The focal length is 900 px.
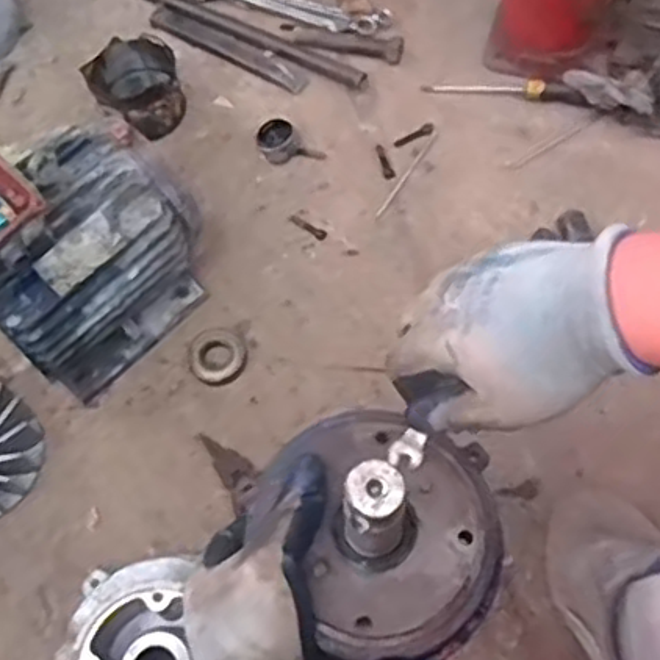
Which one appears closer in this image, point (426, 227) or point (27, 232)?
point (27, 232)

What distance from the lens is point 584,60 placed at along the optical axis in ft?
3.552

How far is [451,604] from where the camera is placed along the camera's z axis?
52.5 cm

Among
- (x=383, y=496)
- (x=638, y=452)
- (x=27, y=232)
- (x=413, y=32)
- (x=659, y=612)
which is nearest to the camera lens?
(x=383, y=496)

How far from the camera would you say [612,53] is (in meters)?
1.085

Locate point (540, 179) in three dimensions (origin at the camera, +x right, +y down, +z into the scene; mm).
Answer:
(237, -170, 1011)

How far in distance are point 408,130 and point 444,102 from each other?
5.8 cm

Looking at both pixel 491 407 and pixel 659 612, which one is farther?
pixel 659 612

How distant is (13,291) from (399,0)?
0.636m

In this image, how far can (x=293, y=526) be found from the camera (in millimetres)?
518

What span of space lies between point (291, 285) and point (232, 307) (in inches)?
2.69

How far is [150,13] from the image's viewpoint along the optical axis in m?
1.155

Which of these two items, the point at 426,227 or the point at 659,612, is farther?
the point at 426,227

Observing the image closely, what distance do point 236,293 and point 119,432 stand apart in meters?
0.191

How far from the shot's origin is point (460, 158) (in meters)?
1.031

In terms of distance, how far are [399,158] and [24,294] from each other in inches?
17.97

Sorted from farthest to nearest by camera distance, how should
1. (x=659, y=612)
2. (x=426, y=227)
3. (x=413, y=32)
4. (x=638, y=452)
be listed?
(x=413, y=32) > (x=426, y=227) > (x=638, y=452) > (x=659, y=612)

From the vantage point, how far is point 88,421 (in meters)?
0.923

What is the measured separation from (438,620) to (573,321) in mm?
203

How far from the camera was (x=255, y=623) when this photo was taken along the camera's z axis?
0.487 meters

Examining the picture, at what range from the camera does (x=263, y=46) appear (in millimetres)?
1102

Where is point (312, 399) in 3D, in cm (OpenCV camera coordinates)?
(-1.8, 7.0, 91.7)

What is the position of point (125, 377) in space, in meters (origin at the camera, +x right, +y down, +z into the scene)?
(-0.214, 0.050, 0.943)
